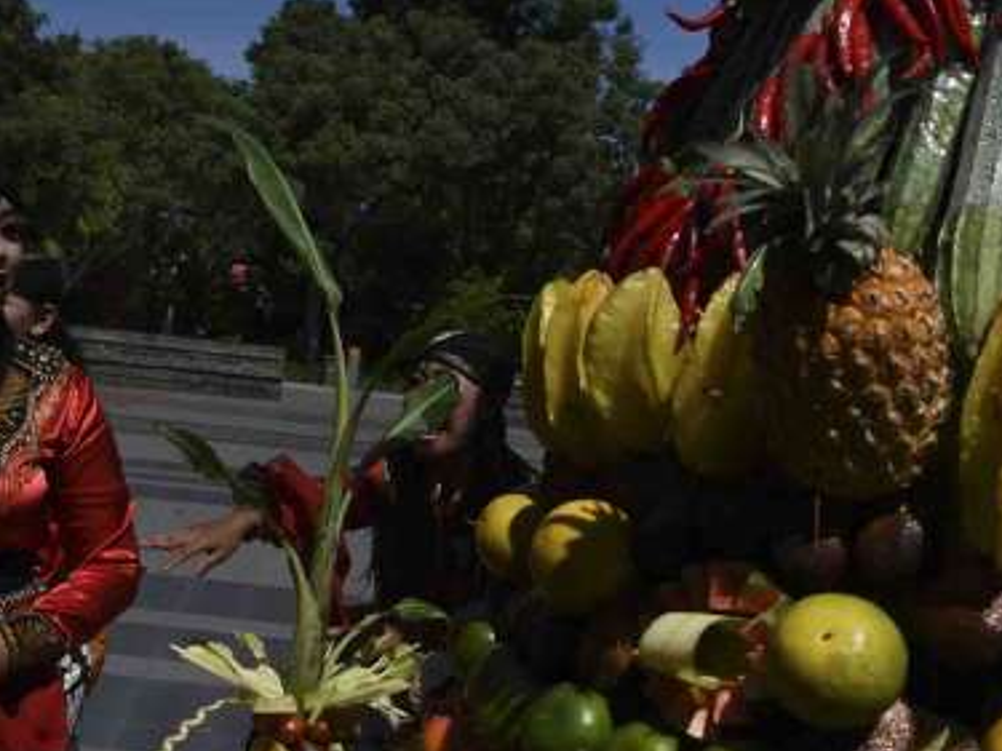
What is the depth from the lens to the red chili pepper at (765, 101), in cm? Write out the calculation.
Edges: (775, 72), (767, 138)
True size parallel to the image plane ≈ 9.1 cm
Size in the image = √((775 - 767)² + (138 - 72)²) = 66 px
Focal length ≈ 1570 px
Distance from the camera = focal length × true size / size in the image = 1570 × 9.1 / 66 = 216.5 cm
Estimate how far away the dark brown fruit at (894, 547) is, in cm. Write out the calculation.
Edges: (896, 508), (896, 586)
True size parallel to the image plane ≈ 9.3 cm
Size in the image = 586 - 508 = 78 px
Distance from the camera = focal length × true size / size in the image = 1570 × 9.3 / 78 = 187.2 cm
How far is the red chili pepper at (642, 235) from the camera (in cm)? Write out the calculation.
Edges: (669, 196), (625, 275)
True size parallel to the image plane ≈ 13.8 cm
Size in the image = √((669 - 625)² + (275 - 196)²) = 90 px
Distance from the camera = focal length × true size / size in the image = 1570 × 13.8 / 90 = 240.7 cm
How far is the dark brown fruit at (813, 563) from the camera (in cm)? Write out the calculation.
Edges: (778, 563), (849, 563)
True size parallel to the image plane ≈ 8.6 cm
Size in the image = 849 - 778 = 71 px
Distance from the camera = focal length × true size / size in the image = 1570 × 8.6 / 71 = 190.2 cm
